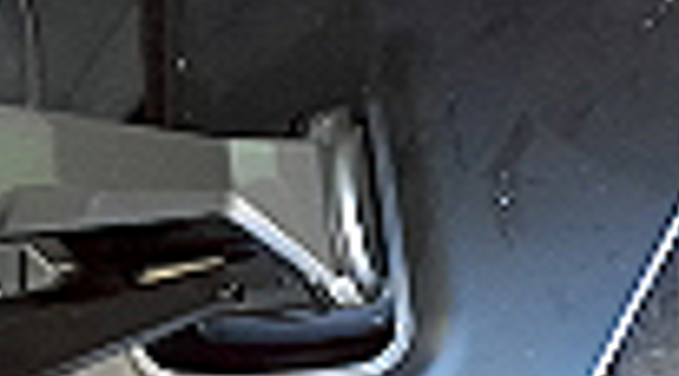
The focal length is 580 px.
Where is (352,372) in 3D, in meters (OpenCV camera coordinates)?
(0.009, 0.122, 0.372)

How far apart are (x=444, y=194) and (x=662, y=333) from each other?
0.39m

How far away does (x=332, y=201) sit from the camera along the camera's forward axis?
1.041ft

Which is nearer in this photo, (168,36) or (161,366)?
(161,366)

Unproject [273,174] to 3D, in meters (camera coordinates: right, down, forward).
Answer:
(-0.031, -0.006, 0.272)

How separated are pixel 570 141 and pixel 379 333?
0.19m

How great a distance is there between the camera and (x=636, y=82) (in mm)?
366

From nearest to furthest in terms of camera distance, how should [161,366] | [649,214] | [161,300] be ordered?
1. [161,300]
2. [649,214]
3. [161,366]

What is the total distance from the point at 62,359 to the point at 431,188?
28.2cm

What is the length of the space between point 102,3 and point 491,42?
0.33m

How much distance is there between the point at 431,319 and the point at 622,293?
0.391 ft

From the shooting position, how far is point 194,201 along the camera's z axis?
225mm

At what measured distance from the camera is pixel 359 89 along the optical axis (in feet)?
1.46

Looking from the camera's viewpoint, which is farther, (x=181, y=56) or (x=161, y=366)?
(x=181, y=56)

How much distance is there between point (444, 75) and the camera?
40.3cm

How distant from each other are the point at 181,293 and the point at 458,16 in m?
0.28

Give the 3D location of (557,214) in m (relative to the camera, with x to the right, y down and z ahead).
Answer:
(0.139, 0.017, 0.370)

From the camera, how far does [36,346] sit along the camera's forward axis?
0.491ft

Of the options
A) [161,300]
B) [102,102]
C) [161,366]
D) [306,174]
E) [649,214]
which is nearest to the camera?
[161,300]

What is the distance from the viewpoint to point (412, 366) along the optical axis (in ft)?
1.26

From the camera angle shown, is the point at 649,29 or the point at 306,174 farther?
the point at 649,29

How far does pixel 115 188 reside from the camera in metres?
0.18

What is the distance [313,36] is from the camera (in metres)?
0.47
